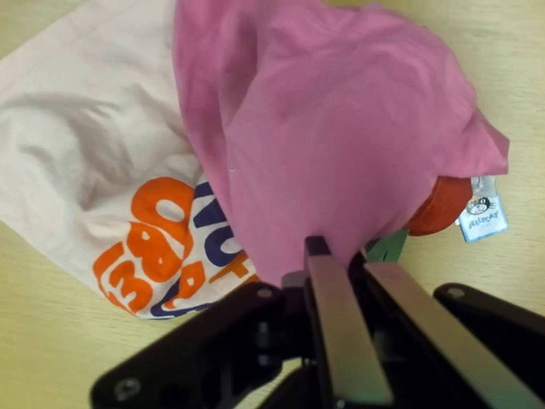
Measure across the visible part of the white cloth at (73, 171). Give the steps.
True size ≈ 21.6 cm
Edges: (34, 38), (112, 302)
Size in pixels = √((112 − 34)² + (302 − 38)²) = 275 px
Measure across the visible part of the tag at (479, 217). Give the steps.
True size ≈ 3.2 cm
Edges: (460, 224), (502, 210)
Size in pixels = √((502 − 460)² + (224 − 210)²) = 44 px
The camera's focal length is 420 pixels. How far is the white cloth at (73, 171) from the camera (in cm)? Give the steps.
Distance = focal length × true size / size in pixels = 420 × 21.6 / 275 = 33.0 cm
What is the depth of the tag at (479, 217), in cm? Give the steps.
Distance = focal length × true size / size in pixels = 420 × 3.2 / 44 = 30.5 cm
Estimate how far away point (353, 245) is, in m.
0.156
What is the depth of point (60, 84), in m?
0.333
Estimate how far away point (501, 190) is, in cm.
31.7
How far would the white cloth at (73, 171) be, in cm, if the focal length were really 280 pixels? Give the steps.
Distance = focal length × true size / size in pixels = 280 × 21.6 / 275 = 22.0 cm
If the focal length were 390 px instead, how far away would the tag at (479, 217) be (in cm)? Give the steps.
Distance = focal length × true size / size in pixels = 390 × 3.2 / 44 = 28.4 cm
